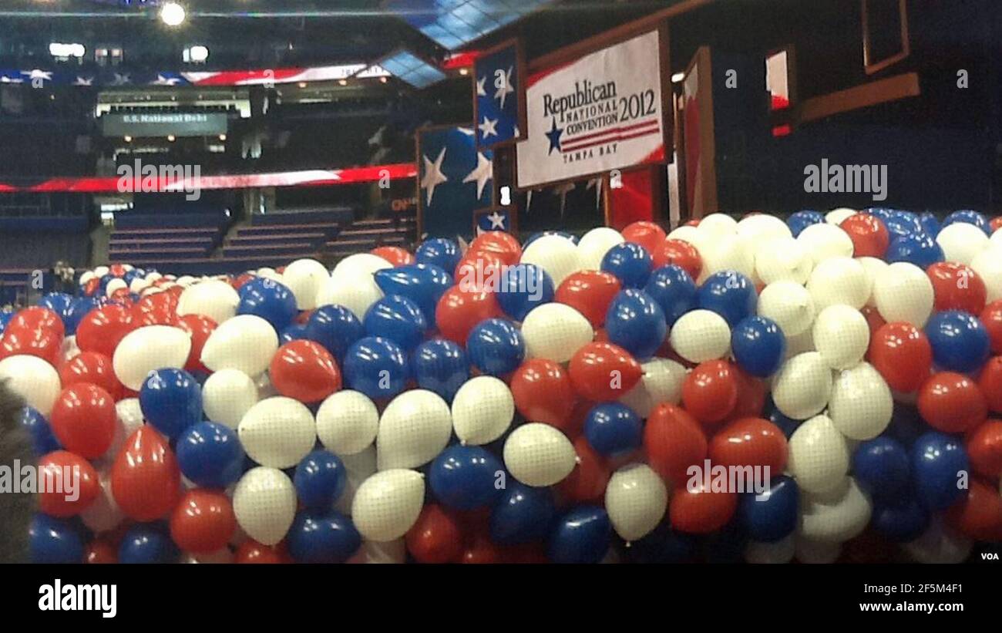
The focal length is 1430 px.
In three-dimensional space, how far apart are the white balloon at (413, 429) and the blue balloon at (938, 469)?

approx. 1.60 m

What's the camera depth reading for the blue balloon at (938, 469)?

approx. 4.33 m

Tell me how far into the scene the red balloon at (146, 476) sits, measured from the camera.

approx. 4.19 m

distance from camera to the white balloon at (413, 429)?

approx. 4.24 m

